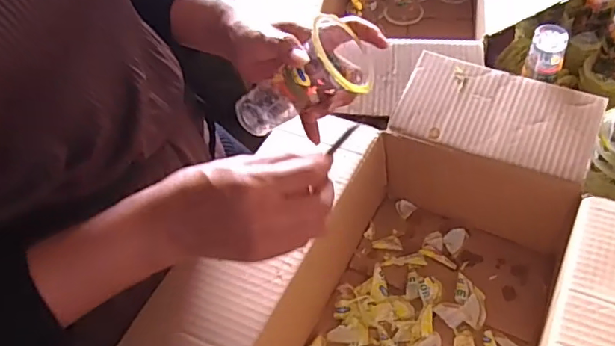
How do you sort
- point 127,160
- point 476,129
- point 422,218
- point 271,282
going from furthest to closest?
point 422,218 > point 476,129 > point 271,282 > point 127,160

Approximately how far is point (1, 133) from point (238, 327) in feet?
0.805

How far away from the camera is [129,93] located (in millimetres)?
423

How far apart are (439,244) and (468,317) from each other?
9.8 cm

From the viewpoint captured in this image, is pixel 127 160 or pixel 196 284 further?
pixel 196 284

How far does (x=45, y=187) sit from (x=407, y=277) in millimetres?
390

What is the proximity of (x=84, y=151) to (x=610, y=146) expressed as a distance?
50.5 centimetres

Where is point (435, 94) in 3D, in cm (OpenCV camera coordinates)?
(15.5, -9.4, 61.1)

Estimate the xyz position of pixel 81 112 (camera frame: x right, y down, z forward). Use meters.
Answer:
(-0.153, -0.043, 0.395)

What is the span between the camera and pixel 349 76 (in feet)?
1.528

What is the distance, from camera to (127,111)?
423mm

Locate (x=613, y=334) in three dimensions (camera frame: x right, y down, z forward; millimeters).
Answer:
(266, 141, 420)

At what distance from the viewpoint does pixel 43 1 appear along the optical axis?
368mm

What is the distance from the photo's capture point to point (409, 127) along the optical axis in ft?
1.975

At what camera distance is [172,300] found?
525 millimetres

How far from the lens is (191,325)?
1.657ft

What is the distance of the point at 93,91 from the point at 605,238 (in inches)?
18.31

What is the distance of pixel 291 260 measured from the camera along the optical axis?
1.713 ft

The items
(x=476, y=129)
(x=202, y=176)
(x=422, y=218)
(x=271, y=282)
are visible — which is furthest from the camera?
(x=422, y=218)

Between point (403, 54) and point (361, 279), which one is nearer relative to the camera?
point (361, 279)

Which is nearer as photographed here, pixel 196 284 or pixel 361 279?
pixel 196 284

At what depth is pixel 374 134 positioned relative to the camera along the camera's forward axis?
0.607 m

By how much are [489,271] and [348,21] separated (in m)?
0.350
